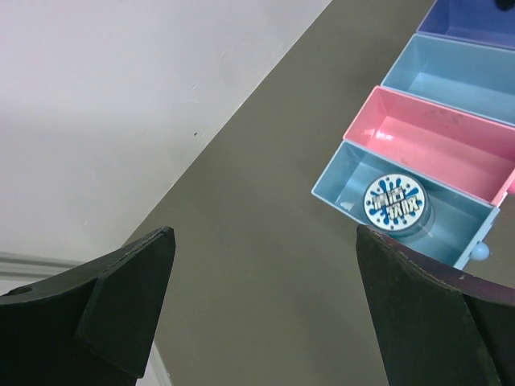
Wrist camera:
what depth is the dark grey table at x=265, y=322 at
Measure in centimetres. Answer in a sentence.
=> The range from the camera to the dark grey table at x=265, y=322 is 43.0 centimetres.
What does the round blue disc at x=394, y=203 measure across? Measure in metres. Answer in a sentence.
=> The breadth of the round blue disc at x=394, y=203 is about 0.060 metres.
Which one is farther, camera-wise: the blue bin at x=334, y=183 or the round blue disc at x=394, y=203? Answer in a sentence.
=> Of the blue bin at x=334, y=183 and the round blue disc at x=394, y=203, the camera is farther from the blue bin.
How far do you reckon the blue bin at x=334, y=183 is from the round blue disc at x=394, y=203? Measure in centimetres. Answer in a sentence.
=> The distance of the blue bin at x=334, y=183 from the round blue disc at x=394, y=203 is about 9.4 centimetres.
